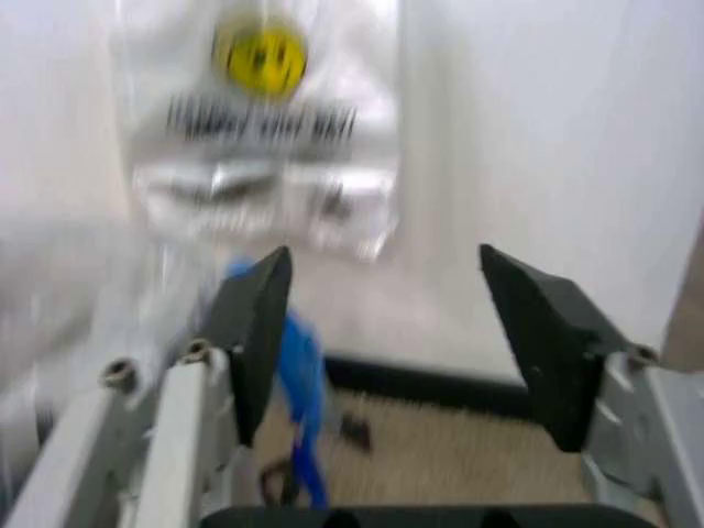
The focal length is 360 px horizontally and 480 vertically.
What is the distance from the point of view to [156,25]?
1.279ft

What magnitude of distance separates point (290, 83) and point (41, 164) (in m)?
0.44

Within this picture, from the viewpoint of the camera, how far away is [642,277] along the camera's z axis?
431mm

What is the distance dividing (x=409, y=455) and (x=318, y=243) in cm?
24.5

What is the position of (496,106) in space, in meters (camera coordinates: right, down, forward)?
(0.171, -0.138, 0.408)

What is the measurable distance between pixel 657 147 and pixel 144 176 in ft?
1.93

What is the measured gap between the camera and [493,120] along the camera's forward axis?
1.354 ft

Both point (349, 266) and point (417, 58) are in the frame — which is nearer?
point (417, 58)

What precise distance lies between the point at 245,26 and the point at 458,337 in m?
0.40

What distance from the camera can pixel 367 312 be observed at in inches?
20.29

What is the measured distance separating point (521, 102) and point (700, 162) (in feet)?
0.64

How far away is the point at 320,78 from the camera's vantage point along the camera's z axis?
1.292ft

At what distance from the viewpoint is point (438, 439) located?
0.49 meters

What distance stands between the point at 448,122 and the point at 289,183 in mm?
199

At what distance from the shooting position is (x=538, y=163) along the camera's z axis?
1.367 ft

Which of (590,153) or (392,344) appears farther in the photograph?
(392,344)

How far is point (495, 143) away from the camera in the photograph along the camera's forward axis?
420 mm

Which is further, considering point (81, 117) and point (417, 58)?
point (81, 117)

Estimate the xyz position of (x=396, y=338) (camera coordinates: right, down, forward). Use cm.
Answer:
(7.1, 7.7, 51.9)

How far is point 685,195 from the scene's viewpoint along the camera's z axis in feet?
1.30

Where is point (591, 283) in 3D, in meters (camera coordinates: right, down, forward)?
(0.306, 0.015, 0.444)
